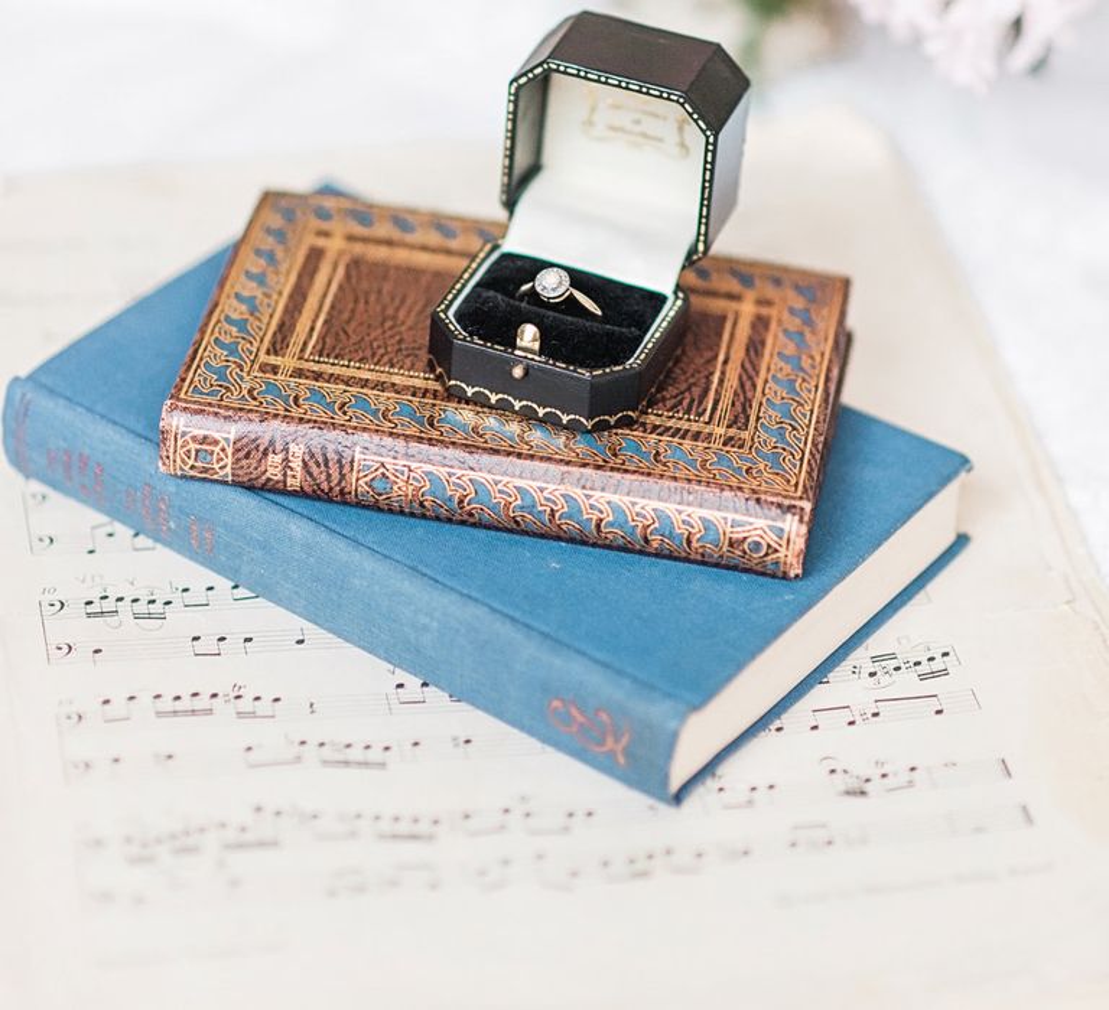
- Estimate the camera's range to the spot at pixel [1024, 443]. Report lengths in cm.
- 78.6 centimeters.
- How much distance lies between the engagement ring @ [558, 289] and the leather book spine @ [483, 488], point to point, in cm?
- They're about 5.5 centimeters apart.
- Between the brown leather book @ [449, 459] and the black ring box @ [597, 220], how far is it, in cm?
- Roughly 8.6 centimeters.
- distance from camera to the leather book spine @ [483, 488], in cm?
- I'd say 68.6 centimeters.
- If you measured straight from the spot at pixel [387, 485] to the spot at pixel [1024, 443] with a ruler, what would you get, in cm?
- Close to 19.5 centimeters.
